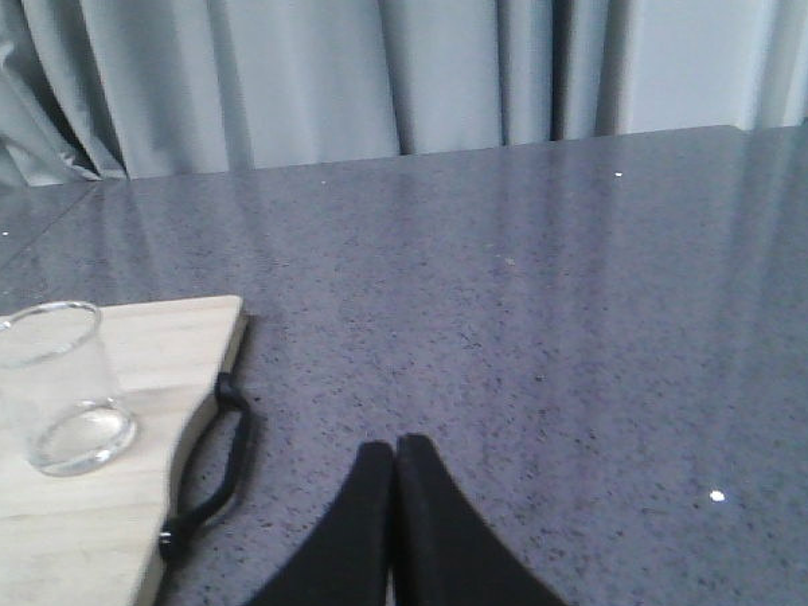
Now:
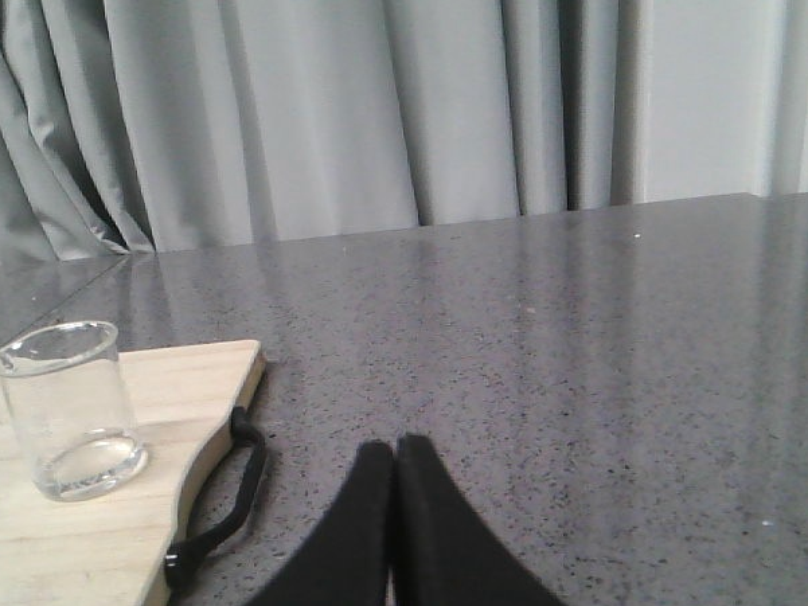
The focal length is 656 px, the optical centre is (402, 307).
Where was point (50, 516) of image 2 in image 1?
[46, 491]
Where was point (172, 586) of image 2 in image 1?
[167, 560]
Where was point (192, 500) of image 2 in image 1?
[182, 471]
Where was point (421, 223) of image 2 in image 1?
[402, 152]
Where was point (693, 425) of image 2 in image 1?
[657, 393]
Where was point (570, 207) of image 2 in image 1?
[554, 137]
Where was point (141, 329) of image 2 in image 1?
[119, 274]
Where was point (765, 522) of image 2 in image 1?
[715, 494]
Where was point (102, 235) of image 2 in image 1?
[72, 161]
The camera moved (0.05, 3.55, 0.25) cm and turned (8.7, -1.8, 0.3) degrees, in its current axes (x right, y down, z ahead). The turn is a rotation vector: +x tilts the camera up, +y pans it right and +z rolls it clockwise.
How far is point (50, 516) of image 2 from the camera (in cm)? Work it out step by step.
Same point in image 1: (46, 491)
Lens distortion: small
With the camera's turn undone = (46, 491) rotated by (-8.7, 1.8, -0.3) degrees = (54, 602)
Shift in y = 602 - 516 = 86 px
Pixels from centre = 602 - 307 = 295 px
Depth = (focal length * move down - pixels from centre * move ahead) / shift = (656 * 3.55 - 295 * 0.25) / 86 = (2328.8 - 73.75) / 86 = 2255.05 / 86 = 26.2 cm
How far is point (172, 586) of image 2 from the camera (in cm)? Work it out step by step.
Same point in image 1: (167, 560)
Lens distortion: small
With the camera's turn undone = (167, 560) rotated by (-8.7, 1.8, -0.3) degrees = (175, 680)
Shift in y = 680 - 586 = 94 px
Pixels from centre = 680 - 307 = 373 px
Depth = (focal length * move down - pixels from centre * move ahead) / shift = (656 * 3.55 - 373 * 0.25) / 94 = (2328.8 - 93.25) / 94 = 2235.55 / 94 = 23.8 cm
